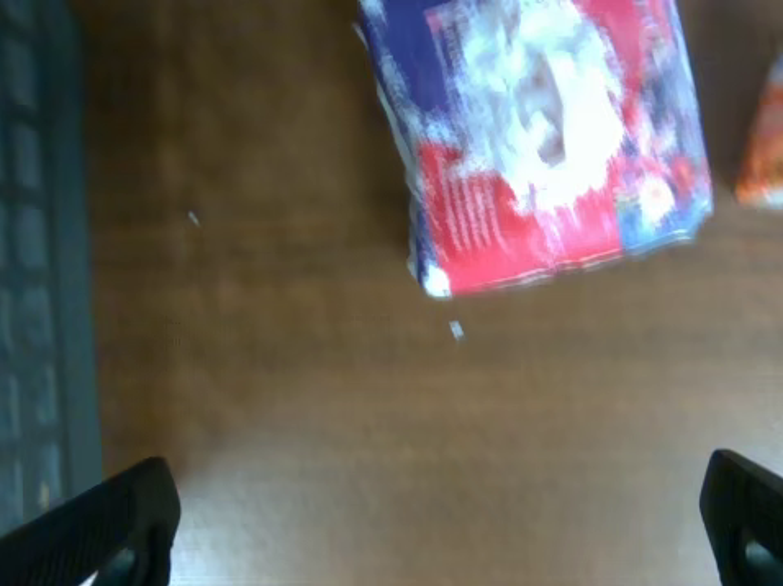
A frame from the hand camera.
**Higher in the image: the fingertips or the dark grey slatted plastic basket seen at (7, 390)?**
In the image, the dark grey slatted plastic basket seen at (7, 390) appears higher than the fingertips.

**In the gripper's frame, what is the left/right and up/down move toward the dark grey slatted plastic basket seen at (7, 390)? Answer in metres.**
To line the gripper up with the dark grey slatted plastic basket seen at (7, 390) in its own frame, it should move 0.183 metres to the left and 0.060 metres down.

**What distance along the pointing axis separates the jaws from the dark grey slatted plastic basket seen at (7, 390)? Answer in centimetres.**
The dark grey slatted plastic basket seen at (7, 390): 11.0 centimetres.

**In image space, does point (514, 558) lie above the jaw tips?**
No.

